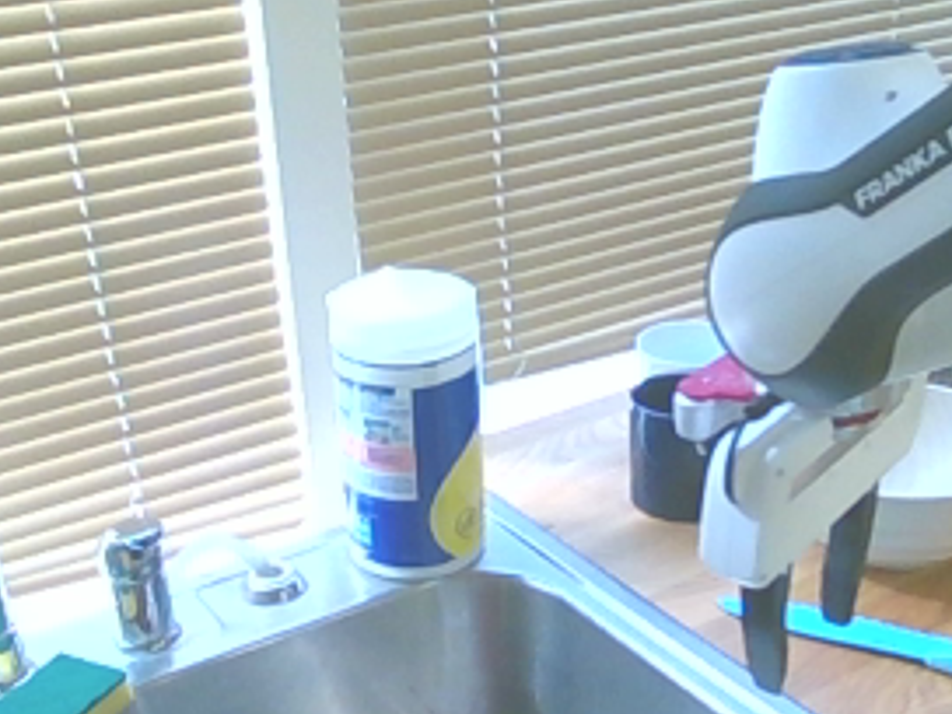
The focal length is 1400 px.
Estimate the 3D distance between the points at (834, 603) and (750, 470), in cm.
20.0
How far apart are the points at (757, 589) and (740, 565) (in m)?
0.057
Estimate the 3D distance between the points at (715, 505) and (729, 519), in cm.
1.0
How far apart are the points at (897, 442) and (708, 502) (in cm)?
17.0
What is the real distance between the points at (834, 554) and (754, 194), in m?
0.317
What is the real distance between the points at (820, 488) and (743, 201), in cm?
20.5
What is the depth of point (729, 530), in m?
0.695
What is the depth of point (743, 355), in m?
0.591
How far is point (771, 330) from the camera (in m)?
0.571
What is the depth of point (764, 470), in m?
0.679
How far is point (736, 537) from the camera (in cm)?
69.3
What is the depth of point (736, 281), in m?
0.582
